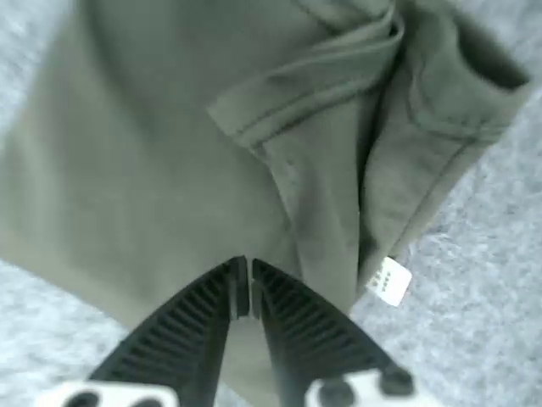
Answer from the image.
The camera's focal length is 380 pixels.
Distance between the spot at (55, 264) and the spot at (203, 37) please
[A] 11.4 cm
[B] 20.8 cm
A

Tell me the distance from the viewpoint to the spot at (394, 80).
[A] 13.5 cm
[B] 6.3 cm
A

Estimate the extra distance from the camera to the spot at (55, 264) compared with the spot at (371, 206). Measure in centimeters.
2.5 cm.

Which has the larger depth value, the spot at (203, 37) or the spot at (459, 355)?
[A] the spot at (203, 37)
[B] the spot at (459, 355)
B

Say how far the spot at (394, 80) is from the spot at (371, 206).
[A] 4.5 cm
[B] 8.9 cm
A

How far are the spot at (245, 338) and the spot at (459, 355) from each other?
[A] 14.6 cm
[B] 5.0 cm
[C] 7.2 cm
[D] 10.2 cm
D

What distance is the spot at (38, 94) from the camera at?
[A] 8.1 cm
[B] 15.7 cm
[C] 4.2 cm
B

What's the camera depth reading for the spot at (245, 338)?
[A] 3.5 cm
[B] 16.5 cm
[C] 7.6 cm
B

